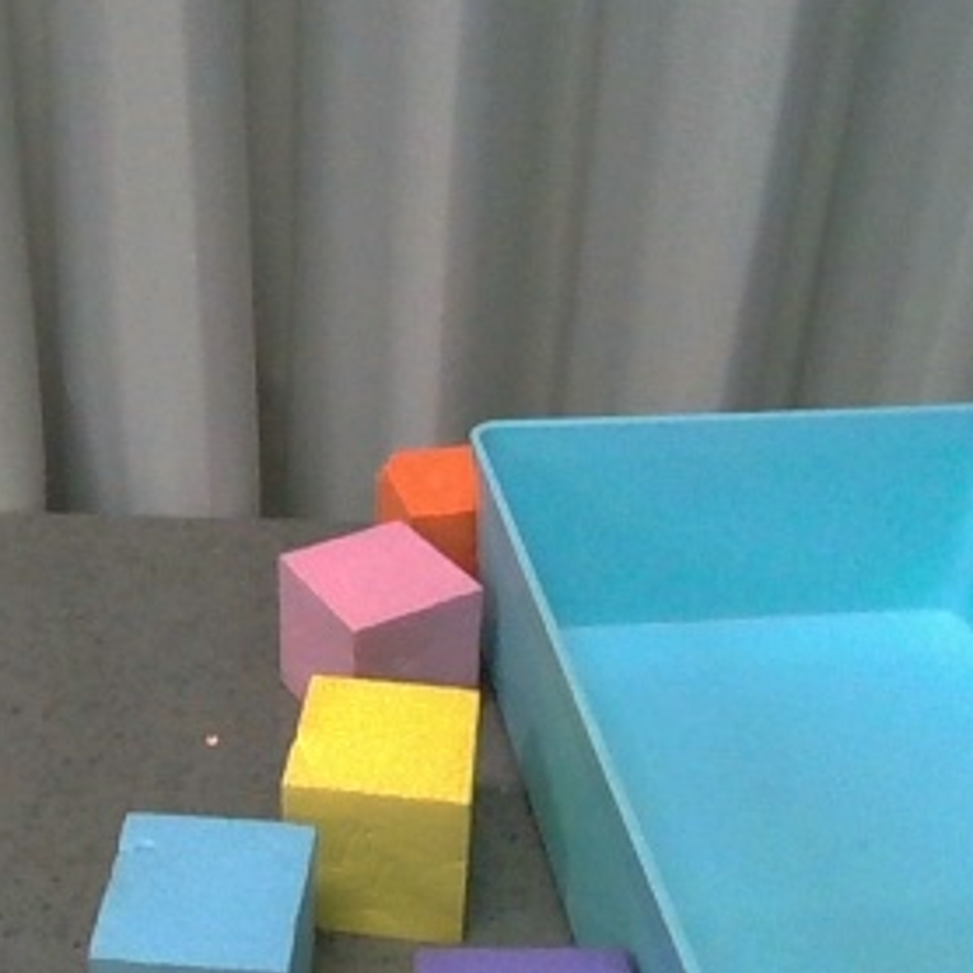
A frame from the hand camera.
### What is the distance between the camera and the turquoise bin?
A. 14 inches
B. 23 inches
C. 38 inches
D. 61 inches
B

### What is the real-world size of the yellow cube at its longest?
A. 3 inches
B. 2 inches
A

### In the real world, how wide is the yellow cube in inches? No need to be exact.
2 inches

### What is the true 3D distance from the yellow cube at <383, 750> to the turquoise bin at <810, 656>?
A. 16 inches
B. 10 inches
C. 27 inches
B

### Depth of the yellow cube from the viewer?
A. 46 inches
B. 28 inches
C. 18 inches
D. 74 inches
C

